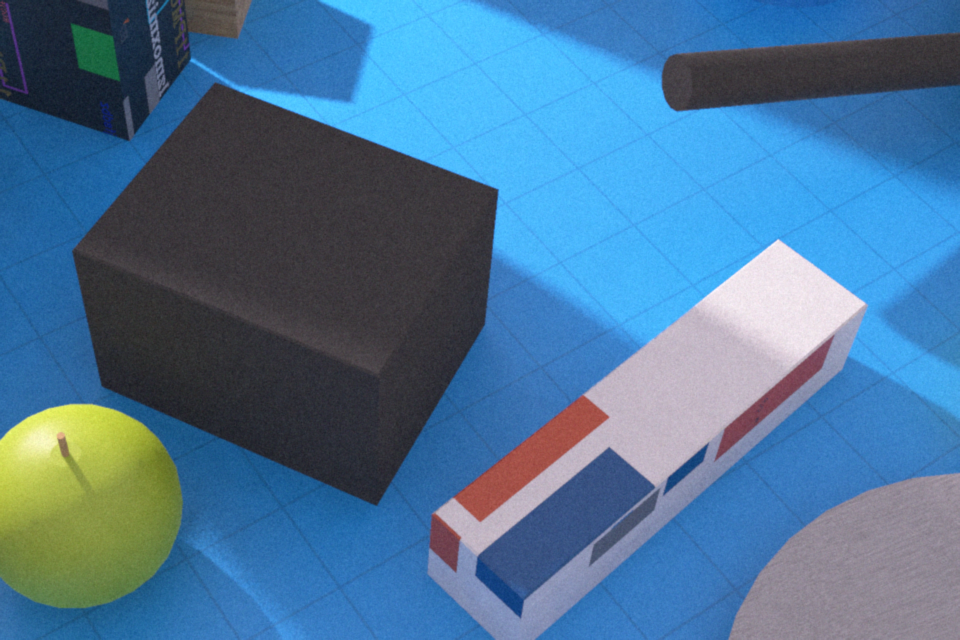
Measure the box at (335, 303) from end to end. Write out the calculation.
True size ≈ 14.0 cm
Edges: (110, 205), (463, 359)
Size in the image = sqrt((463 - 110)^2 + (359 - 205)^2) = 385 px
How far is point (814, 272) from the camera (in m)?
0.575
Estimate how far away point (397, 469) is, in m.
0.556
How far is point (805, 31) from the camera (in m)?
0.720
